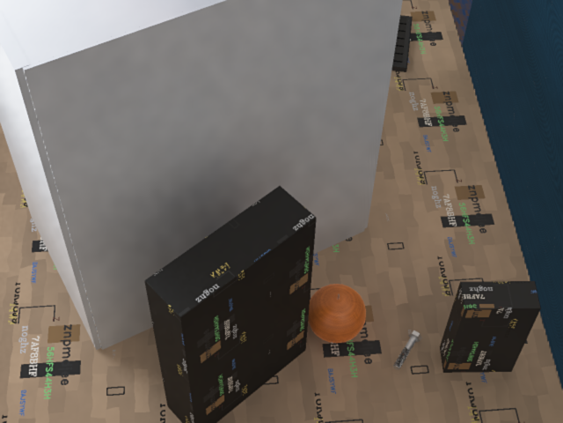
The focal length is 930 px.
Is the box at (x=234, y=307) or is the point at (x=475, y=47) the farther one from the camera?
point at (x=475, y=47)
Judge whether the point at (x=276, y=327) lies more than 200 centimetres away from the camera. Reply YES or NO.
NO
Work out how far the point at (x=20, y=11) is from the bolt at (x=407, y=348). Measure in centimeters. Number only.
66.1
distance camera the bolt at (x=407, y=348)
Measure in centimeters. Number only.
123.1
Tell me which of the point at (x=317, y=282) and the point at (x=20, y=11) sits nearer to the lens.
point at (x=20, y=11)
